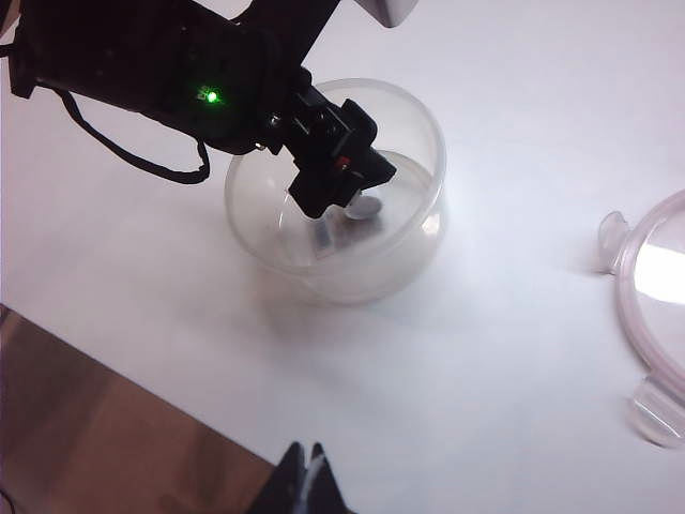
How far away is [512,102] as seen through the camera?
1.290ft

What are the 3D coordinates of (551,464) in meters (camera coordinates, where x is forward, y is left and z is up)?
(0.278, -0.115, -0.119)

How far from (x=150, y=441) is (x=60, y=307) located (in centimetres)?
87.0

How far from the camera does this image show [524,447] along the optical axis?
0.29 m

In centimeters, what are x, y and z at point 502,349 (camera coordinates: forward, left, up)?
(31.3, -9.9, -6.0)

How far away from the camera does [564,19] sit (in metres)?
0.41

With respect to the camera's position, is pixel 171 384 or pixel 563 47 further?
pixel 563 47

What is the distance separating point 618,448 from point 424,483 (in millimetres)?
111

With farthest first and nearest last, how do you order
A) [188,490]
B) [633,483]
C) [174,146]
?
1. [188,490]
2. [174,146]
3. [633,483]

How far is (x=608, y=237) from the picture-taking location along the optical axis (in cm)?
32.4

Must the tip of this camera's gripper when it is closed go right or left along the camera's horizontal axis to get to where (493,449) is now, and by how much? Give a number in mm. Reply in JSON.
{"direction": "right", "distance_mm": 95}

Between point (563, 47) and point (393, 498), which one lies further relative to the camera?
point (563, 47)

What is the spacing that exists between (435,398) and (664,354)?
0.442 ft

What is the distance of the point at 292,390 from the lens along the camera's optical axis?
341 millimetres

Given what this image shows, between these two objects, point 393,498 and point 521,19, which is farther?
point 521,19

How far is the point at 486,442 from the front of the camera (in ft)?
0.96

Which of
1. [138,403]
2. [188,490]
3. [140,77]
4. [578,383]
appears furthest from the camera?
[138,403]

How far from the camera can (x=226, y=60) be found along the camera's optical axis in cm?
21.3

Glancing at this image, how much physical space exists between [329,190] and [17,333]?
5.133 feet

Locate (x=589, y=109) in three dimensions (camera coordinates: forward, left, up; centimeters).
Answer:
(37.0, -18.2, 11.0)

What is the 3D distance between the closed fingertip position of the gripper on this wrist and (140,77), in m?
0.17

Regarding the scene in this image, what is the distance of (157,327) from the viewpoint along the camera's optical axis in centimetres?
39.7

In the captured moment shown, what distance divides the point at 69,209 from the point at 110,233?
7.1 centimetres

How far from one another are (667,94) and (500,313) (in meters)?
0.21

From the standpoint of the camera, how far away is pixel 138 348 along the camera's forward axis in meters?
0.39

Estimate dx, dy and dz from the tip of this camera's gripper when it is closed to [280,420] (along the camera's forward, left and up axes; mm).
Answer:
(239, 37, -76)

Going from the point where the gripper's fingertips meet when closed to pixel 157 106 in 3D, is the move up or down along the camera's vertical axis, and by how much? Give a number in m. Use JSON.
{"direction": "up", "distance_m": 0.101}
